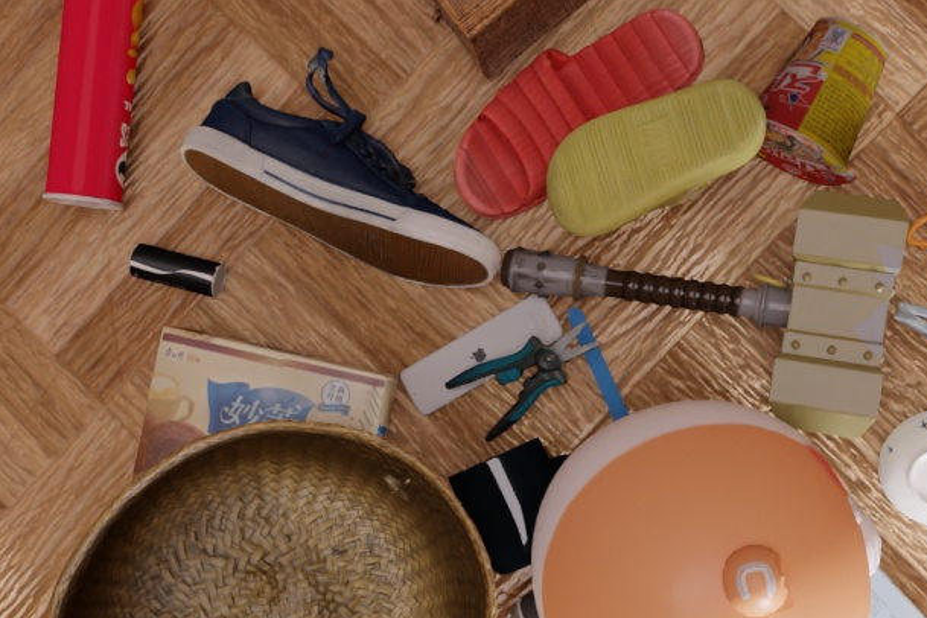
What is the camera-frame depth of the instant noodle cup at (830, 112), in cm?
115.2
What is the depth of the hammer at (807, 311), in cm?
116.4
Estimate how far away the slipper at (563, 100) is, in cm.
118.9
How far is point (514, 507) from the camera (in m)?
1.147
